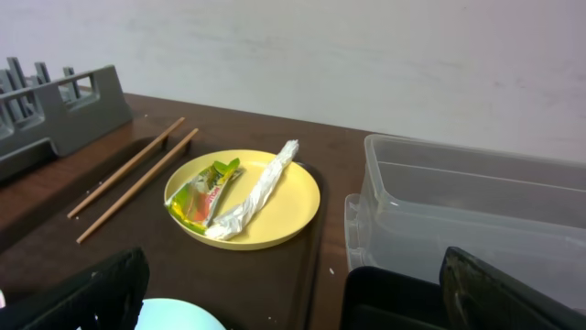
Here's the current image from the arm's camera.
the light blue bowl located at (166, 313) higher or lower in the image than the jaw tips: lower
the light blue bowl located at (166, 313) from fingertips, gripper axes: 8.2 cm to the left, 9.9 cm down, 6.3 cm forward
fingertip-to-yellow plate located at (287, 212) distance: 26.6 cm
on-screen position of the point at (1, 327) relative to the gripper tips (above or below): below
